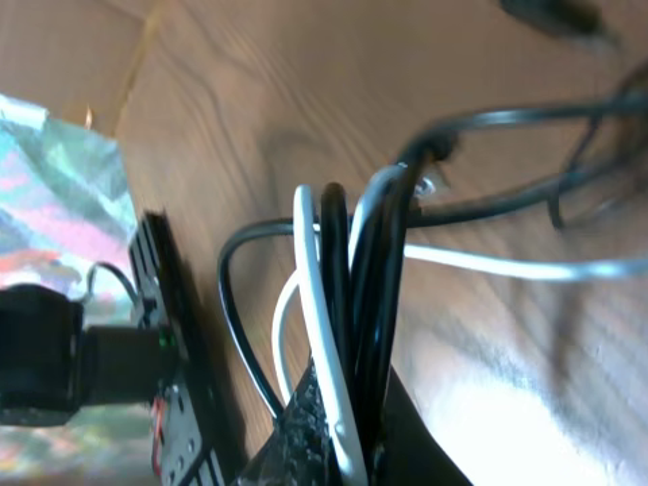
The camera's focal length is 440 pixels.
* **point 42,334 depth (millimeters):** 299
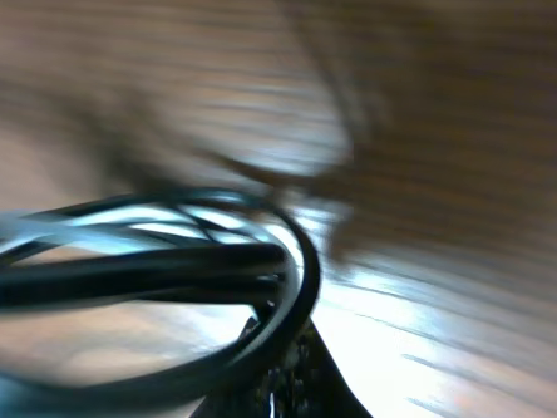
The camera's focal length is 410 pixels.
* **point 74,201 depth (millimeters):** 140
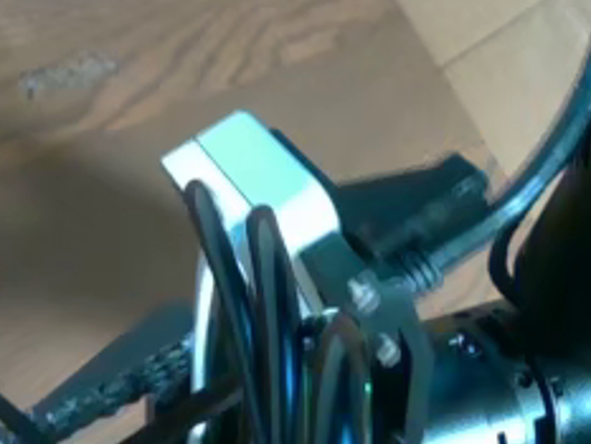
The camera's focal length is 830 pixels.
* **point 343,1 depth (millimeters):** 845
